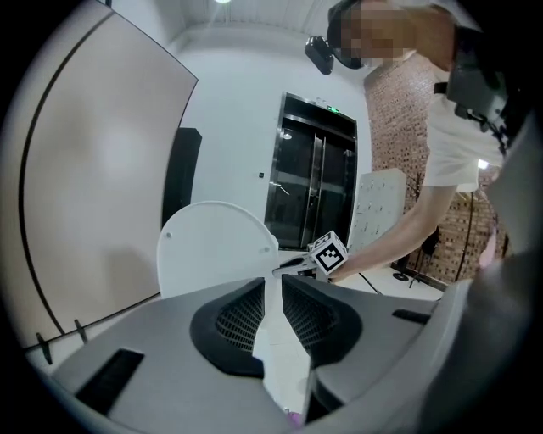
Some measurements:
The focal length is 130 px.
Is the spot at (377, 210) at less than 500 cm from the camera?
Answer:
Yep.
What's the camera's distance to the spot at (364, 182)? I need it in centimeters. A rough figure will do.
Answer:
239 cm.
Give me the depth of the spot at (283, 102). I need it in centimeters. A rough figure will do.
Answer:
209 cm.
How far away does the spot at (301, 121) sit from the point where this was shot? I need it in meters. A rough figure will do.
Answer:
2.19 m.
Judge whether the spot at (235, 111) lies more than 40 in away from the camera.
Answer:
Yep.
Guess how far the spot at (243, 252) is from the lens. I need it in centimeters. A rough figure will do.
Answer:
36 cm.
